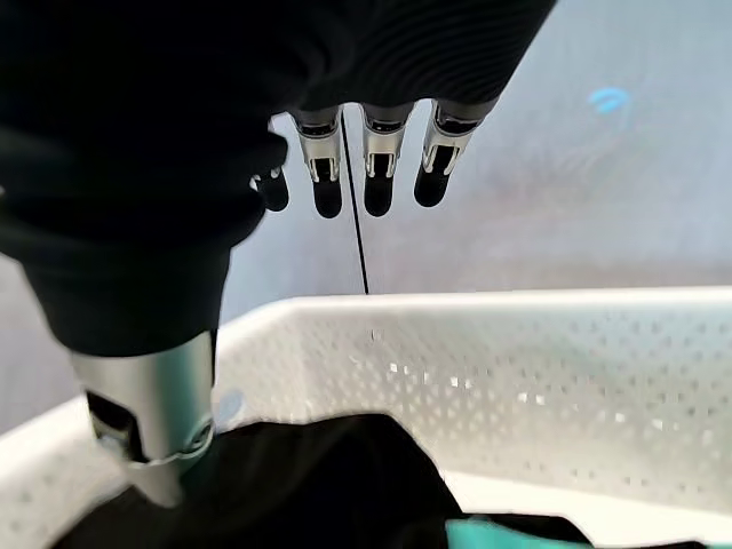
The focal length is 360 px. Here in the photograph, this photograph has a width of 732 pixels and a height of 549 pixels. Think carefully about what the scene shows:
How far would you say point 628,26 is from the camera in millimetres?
308

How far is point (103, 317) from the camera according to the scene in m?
0.063

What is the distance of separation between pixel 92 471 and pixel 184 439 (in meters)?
0.121

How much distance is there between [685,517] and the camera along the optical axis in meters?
0.231

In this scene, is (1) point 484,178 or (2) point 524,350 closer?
(2) point 524,350

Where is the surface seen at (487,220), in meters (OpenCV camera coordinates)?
(0.170, -0.087, 0.438)

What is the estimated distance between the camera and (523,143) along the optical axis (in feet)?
1.289

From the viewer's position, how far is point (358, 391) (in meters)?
0.320

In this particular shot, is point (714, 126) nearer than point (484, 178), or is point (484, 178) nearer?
point (714, 126)

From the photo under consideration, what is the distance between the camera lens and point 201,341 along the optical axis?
77 mm

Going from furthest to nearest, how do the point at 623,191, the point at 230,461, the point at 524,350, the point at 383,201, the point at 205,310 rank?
the point at 623,191 > the point at 524,350 > the point at 383,201 > the point at 230,461 > the point at 205,310

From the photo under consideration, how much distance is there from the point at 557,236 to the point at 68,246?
446 mm

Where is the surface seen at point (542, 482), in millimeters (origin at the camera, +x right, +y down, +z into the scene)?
(151, 148, 281)

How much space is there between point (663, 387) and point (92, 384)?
317mm

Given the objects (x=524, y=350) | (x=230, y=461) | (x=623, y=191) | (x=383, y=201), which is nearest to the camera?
(x=230, y=461)

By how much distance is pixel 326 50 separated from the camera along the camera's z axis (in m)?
0.063

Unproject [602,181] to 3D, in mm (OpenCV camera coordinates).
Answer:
(257, -112, 365)

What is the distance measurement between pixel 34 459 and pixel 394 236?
442 millimetres

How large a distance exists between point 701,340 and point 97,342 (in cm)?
31.8

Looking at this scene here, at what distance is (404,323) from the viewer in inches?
11.51

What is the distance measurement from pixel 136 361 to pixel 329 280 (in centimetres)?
53.0

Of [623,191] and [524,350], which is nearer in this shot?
[524,350]

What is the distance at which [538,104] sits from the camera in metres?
0.372
